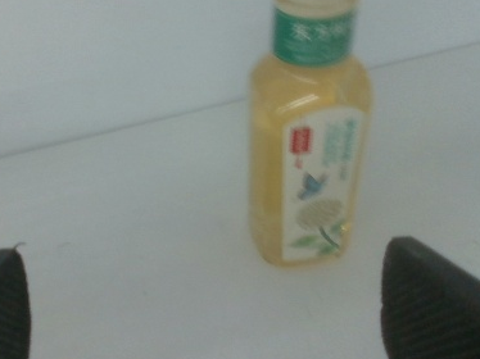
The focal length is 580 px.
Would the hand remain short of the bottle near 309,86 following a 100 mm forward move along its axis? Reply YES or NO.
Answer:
YES
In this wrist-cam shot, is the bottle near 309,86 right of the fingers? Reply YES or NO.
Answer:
YES
